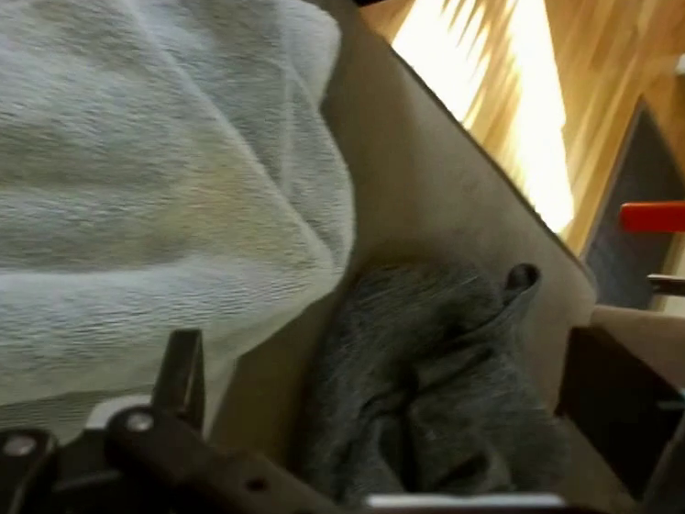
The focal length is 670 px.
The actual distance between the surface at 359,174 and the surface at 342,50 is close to 9 centimeters.
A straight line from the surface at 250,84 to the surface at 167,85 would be 5 centimeters long.
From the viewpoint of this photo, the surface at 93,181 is 32 centimeters away.
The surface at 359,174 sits 50 centimeters from the camera.
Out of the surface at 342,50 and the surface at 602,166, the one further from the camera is the surface at 602,166.
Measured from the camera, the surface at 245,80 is 37 centimeters away.
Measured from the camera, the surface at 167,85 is 34 centimeters away.
